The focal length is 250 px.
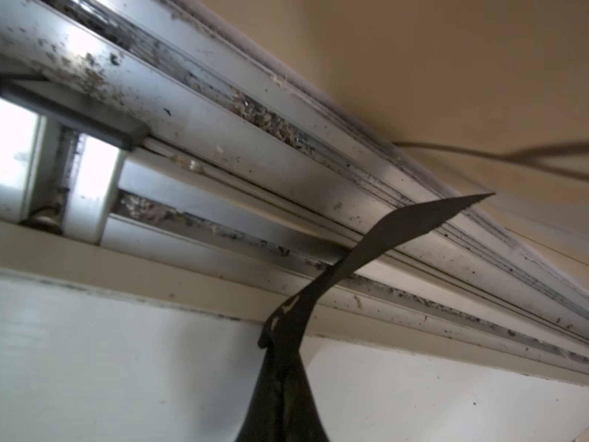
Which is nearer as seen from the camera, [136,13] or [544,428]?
[136,13]

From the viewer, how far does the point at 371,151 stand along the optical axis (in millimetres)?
123

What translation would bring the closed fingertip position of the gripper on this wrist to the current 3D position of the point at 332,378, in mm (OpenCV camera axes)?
(23, 18, 23)

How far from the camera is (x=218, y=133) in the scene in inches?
3.74

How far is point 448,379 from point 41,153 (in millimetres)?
217

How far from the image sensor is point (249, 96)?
0.320 ft

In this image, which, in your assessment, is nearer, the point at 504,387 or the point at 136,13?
the point at 136,13

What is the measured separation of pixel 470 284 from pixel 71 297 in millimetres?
225

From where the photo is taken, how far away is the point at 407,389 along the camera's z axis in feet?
0.477

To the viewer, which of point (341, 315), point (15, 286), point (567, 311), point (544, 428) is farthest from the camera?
point (544, 428)

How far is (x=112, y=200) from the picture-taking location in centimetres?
7.4

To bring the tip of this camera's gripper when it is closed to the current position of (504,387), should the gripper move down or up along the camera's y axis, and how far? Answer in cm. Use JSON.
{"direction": "down", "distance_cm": 6.7}

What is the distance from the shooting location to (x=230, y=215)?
0.090m

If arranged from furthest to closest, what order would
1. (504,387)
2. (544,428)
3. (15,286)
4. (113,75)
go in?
(544,428), (504,387), (113,75), (15,286)

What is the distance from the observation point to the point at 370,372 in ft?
0.408

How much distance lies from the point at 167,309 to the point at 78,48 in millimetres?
80

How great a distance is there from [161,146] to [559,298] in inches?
13.93

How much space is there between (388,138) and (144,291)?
0.383ft

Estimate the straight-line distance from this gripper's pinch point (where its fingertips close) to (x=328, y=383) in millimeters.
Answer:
38

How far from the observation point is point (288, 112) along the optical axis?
104 millimetres

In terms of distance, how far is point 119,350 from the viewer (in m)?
0.074

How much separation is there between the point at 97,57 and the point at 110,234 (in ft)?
0.172

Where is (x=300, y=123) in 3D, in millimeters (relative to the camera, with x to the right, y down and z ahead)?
(2, -40, 107)

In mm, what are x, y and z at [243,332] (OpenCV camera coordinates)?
(-18, 37, 87)

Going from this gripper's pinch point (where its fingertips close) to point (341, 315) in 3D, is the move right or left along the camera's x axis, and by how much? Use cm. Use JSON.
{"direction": "right", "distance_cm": 2.7}

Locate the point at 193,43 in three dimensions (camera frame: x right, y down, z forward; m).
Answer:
(-0.035, -0.058, 0.084)

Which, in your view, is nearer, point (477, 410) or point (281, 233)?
point (281, 233)
